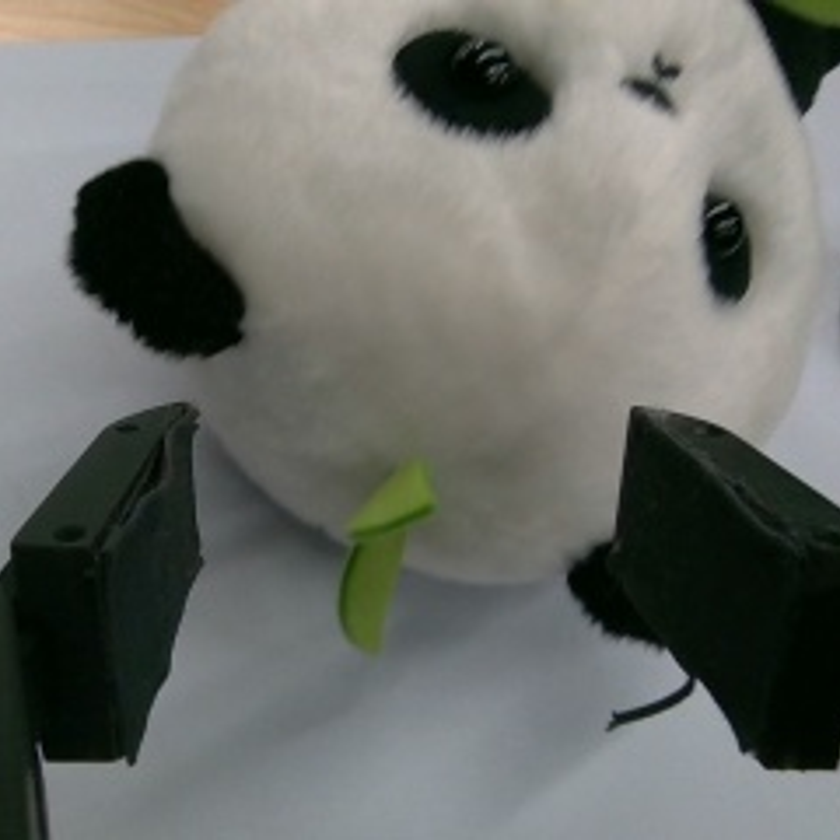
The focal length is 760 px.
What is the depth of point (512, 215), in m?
0.12
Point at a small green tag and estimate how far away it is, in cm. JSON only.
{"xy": [383, 540], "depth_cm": 13.5}
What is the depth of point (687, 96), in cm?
13.4
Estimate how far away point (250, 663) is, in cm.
15.8
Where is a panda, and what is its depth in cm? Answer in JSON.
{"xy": [512, 264], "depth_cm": 12.5}
